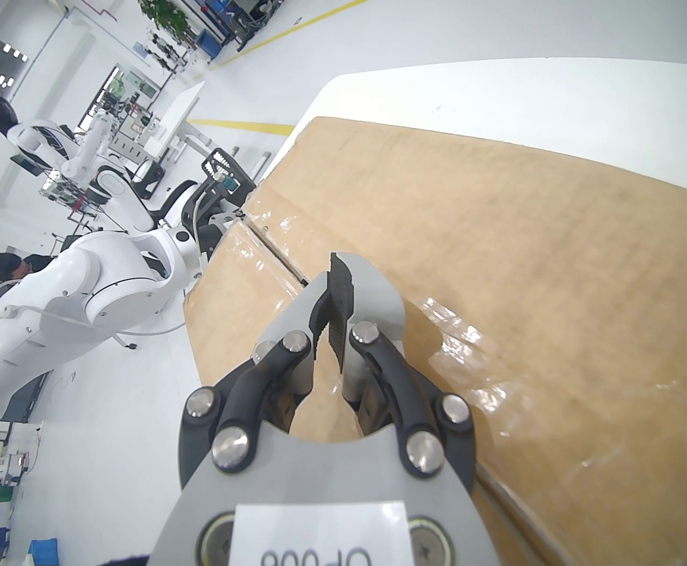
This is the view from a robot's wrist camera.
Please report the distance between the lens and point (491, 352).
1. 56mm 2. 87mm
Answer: 2. 87mm
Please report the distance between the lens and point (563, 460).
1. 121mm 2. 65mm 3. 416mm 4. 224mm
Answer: 2. 65mm
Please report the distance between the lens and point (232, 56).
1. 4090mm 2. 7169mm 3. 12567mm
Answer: 1. 4090mm
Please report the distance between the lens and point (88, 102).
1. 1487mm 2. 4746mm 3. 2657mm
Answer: 2. 4746mm
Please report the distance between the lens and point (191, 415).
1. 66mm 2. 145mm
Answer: 1. 66mm
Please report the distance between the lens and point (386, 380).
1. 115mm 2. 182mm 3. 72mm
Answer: 3. 72mm
